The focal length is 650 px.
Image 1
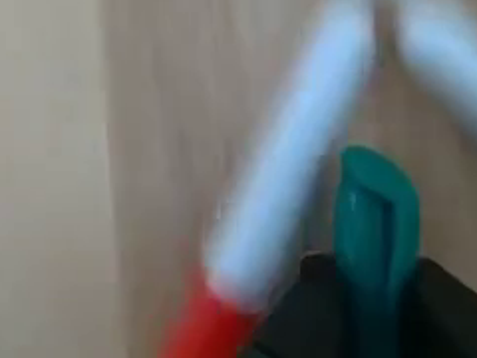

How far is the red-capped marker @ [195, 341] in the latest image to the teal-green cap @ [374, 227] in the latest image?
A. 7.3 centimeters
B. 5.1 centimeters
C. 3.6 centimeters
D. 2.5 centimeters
C. 3.6 centimeters
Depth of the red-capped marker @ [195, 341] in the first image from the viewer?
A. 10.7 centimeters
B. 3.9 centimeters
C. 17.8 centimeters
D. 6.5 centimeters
A. 10.7 centimeters
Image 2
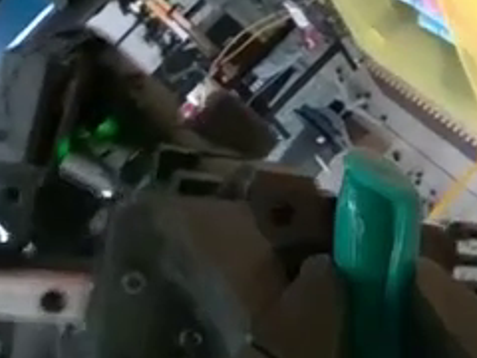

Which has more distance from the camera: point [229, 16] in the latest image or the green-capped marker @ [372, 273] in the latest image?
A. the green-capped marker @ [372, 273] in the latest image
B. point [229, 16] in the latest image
B. point [229, 16] in the latest image
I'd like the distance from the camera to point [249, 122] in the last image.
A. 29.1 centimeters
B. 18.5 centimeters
A. 29.1 centimeters
